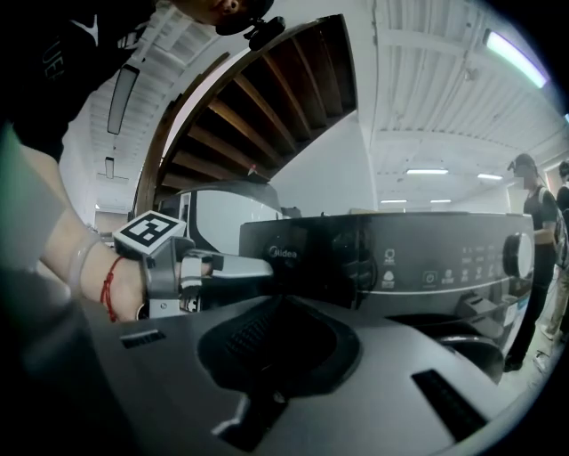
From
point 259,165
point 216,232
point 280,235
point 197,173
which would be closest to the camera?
point 280,235

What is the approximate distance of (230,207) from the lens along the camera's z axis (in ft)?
1.561

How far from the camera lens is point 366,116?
127.7 cm

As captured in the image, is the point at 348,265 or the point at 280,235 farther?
the point at 280,235

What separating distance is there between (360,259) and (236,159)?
1.531m

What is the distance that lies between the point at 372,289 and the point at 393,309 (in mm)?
41

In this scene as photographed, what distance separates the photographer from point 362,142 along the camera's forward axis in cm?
141.1

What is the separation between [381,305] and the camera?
12.5 centimetres

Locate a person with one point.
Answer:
[542,223]

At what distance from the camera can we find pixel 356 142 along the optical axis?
4.699ft

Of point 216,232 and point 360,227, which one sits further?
point 216,232

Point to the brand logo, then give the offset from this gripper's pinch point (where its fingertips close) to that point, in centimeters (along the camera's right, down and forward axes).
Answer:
[288,254], offset (1.0, -2.0, 6.8)

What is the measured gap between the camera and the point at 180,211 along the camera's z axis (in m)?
0.501

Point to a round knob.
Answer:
[517,254]

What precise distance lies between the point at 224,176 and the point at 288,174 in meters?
0.824

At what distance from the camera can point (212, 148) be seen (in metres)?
1.037

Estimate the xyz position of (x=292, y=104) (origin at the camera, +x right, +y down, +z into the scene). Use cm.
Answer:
(6.8, -121.8, 102.8)

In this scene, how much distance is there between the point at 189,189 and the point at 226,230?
278mm

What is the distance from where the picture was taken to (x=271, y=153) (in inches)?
59.71

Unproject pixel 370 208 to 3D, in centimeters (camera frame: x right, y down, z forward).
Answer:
(97.6, -23.9, 139.6)
